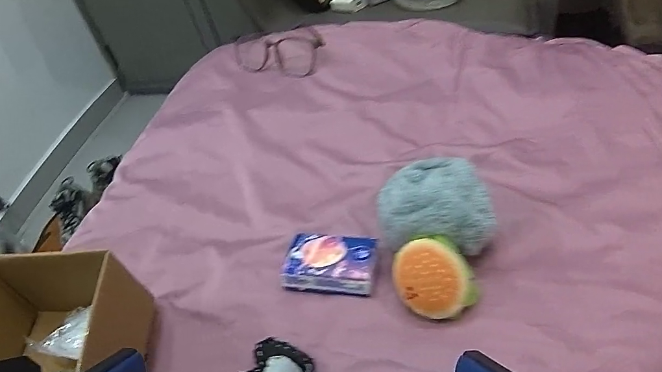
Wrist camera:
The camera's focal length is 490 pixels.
Operator: To land on the orange melon-slice plush at (433, 280), should the grey fluffy ball at (441, 196) move up or down on screen?
Robot: down
Operator: To move the small blue packet at (318, 263) onto the spot where the cardboard box at (23, 295) is, which way and how far in camera left/right, up/down and forward/back? [meters] No need to be exact.
Robot: left: 0.29 m, down: 0.04 m, forward: 0.04 m
Operator: To place the grey fluffy ball at (441, 196) at the cardboard box at (23, 295), which direction across the image would it travel, left or right?
Robot: left
Operator: Pretend the robot grabs the orange melon-slice plush at (433, 280) and brings it to the cardboard box at (23, 295). Does the gripper carry it left or right in the frame?
Robot: left
